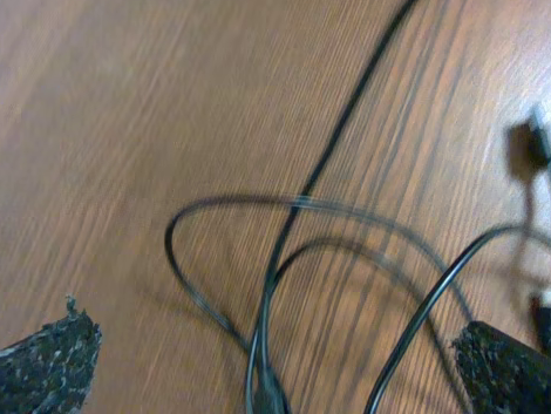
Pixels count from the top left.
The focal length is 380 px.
In this wrist-cam shot, is the plug at [549, 300] on the left or the right side of the fingers? right
Still short of the plug at [549, 300] after the jaws advance 10 cm straight ahead? (Y/N) N
